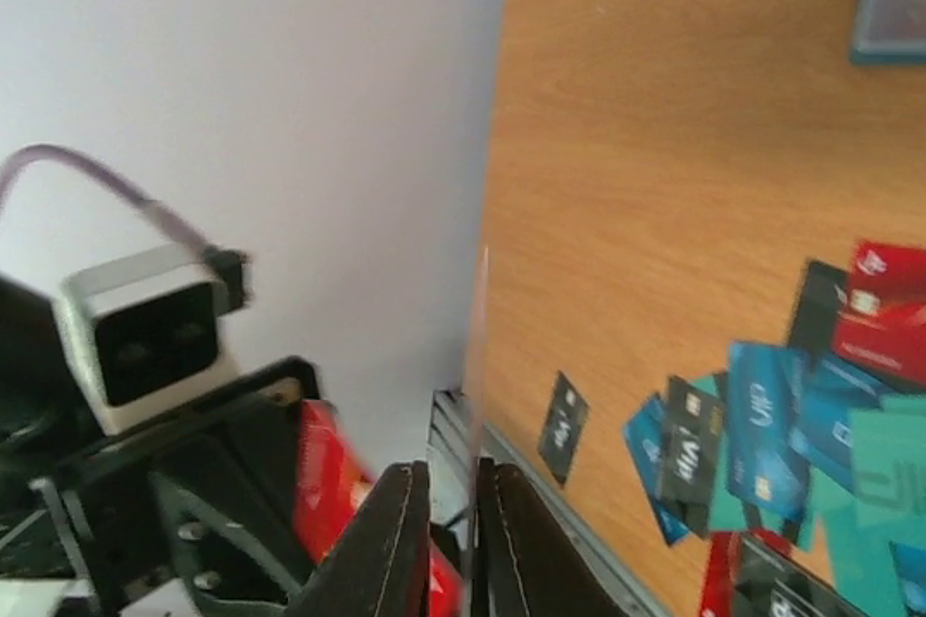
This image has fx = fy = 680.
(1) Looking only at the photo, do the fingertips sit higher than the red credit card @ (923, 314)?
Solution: No.
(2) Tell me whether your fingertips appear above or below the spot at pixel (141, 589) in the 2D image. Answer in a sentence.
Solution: In the 2D image, the fingertips are above the spot at pixel (141, 589).
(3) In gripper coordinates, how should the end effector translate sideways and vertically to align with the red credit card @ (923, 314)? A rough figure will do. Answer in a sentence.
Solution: The alignment correction needed for the red credit card @ (923, 314) in the gripper's own frame is 19cm right and 7cm down.
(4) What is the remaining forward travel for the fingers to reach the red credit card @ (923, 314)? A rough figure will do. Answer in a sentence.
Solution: The gripper's remaining advance to be level with the red credit card @ (923, 314) is 17cm.
